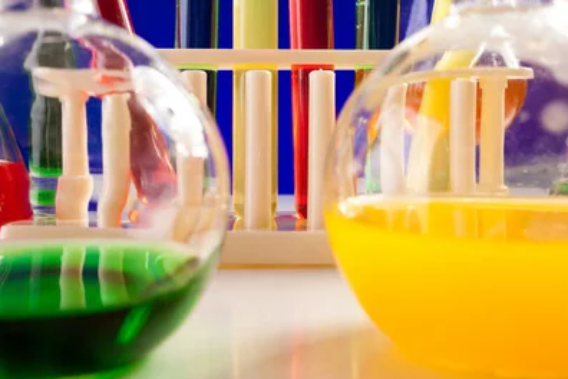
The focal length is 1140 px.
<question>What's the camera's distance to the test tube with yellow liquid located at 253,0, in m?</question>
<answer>0.486 m</answer>
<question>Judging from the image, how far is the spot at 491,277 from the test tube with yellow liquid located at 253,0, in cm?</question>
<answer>21.5 cm</answer>
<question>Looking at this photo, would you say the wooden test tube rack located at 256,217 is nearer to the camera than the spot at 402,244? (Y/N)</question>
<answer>N</answer>
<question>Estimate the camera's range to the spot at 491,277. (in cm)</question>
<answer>30.4 cm</answer>
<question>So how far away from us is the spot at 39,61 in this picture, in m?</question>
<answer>0.327 m</answer>
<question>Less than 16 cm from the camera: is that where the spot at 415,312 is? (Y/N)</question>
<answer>N</answer>
